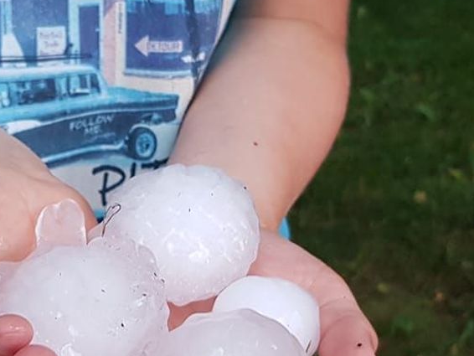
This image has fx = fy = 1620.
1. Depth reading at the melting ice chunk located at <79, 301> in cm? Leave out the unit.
42.8
